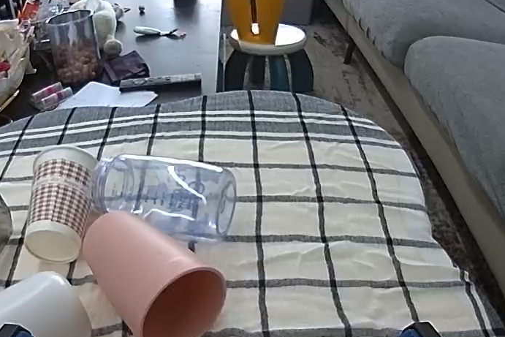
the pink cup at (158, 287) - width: 6.4 cm.
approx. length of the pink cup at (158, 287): 11.8 cm.
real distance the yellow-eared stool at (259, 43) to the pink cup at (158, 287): 125.8 cm.
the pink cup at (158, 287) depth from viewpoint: 27.9 cm.
